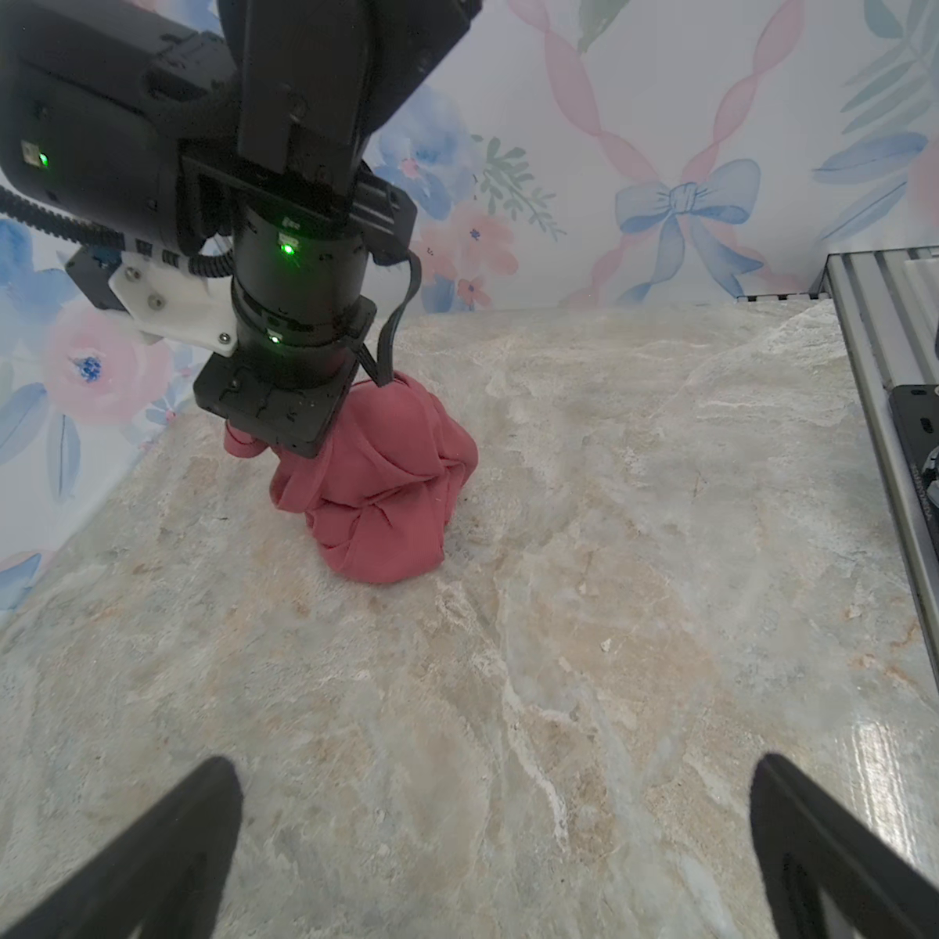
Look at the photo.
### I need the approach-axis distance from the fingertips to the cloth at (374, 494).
Close to 0.273 m.

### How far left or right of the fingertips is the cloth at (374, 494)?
Approximately 0.084 m to the left.

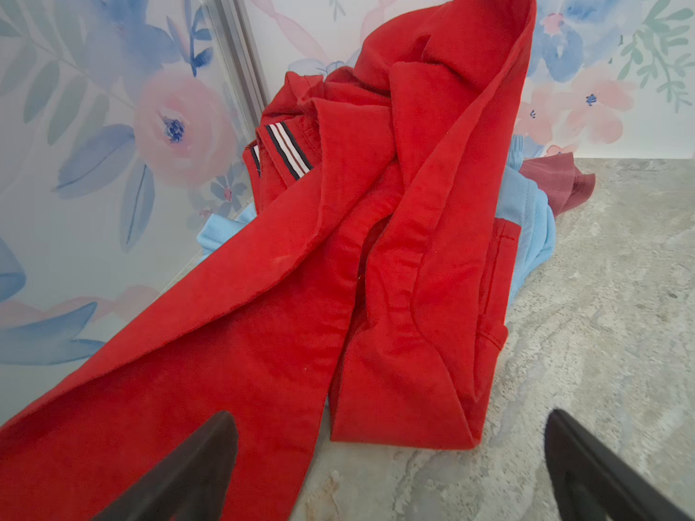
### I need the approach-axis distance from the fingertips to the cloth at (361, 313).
Close to 0.101 m.

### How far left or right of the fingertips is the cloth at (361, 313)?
Approximately 0.017 m to the left.

